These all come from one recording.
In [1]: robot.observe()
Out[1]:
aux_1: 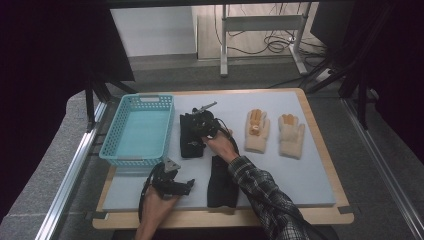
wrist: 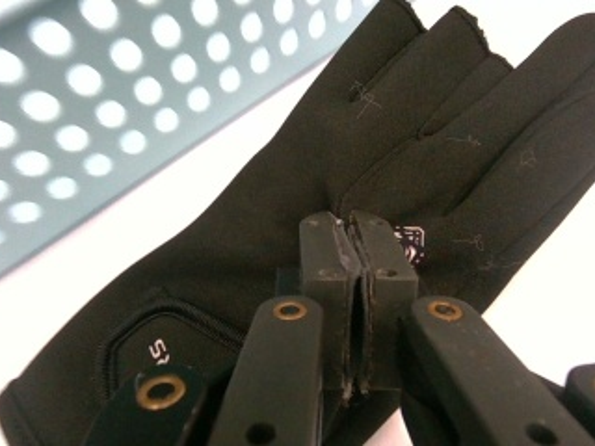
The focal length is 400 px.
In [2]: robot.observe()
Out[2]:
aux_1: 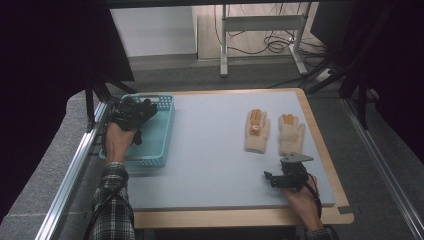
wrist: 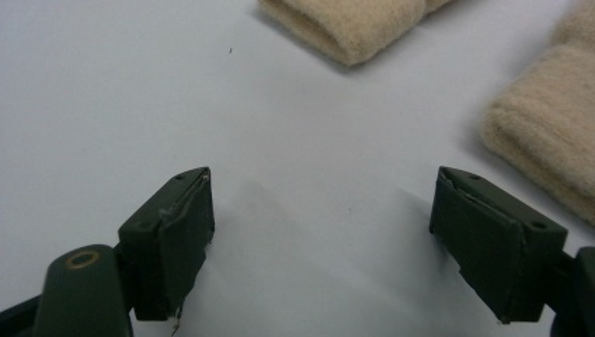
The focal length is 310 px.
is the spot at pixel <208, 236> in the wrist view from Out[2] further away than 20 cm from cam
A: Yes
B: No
B: No
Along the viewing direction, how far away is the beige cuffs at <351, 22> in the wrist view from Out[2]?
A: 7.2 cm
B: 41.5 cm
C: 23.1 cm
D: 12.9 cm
D: 12.9 cm
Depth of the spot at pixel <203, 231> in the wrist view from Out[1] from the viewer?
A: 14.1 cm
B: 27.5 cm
A: 14.1 cm
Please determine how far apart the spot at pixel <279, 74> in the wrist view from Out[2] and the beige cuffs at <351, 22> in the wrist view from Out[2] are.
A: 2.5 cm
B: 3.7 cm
B: 3.7 cm
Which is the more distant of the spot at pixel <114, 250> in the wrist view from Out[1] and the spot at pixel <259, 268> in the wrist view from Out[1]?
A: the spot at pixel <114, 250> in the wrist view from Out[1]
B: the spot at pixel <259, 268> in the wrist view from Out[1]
A: the spot at pixel <114, 250> in the wrist view from Out[1]
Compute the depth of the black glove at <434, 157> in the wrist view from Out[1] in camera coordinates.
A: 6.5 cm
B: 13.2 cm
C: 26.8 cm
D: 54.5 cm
B: 13.2 cm
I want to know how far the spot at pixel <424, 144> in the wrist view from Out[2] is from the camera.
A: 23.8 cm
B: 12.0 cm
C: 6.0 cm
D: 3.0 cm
B: 12.0 cm
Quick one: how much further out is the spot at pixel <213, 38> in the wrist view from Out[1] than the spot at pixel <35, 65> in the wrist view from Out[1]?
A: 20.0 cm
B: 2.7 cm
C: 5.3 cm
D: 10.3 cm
B: 2.7 cm
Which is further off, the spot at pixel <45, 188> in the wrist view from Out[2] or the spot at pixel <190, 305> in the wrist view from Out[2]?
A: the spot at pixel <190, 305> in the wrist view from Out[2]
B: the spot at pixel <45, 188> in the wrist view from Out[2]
B: the spot at pixel <45, 188> in the wrist view from Out[2]
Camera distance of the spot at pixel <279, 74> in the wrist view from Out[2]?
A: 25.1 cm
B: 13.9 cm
B: 13.9 cm
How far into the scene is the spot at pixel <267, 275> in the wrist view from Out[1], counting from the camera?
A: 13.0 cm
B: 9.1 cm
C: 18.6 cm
A: 13.0 cm
